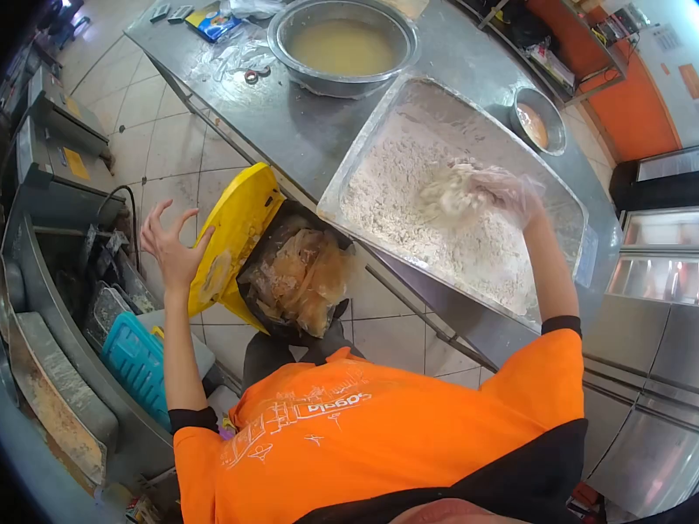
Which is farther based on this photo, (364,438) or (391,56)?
(391,56)

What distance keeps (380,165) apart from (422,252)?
0.19 m

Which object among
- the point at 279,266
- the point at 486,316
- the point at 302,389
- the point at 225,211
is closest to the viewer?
the point at 302,389

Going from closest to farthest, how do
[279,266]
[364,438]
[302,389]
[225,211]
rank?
[364,438] < [302,389] < [225,211] < [279,266]

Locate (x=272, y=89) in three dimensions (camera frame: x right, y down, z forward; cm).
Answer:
(-17.6, -37.5, 48.3)

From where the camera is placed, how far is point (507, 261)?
557 mm

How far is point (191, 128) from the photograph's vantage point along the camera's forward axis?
3.700 feet

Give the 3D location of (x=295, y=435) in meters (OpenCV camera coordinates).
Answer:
(-0.059, 0.177, 0.230)

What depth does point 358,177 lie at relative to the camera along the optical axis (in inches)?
17.94

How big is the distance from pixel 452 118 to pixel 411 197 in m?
0.19

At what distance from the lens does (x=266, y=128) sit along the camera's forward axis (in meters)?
0.48

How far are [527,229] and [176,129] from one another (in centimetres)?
160.6

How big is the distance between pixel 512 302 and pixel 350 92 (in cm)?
57.9

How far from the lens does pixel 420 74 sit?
37.7 centimetres

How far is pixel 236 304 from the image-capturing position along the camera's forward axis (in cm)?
93.4

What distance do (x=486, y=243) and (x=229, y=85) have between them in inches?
26.99

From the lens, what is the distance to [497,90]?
1.853 feet

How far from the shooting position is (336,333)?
2.544 feet

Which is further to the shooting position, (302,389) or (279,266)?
(279,266)

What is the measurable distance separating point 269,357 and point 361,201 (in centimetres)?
59.4

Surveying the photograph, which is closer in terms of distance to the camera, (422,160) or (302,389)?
(302,389)

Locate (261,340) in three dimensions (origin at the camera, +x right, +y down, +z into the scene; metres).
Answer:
(-0.293, 0.254, 0.824)

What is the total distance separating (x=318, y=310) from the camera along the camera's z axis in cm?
79.9
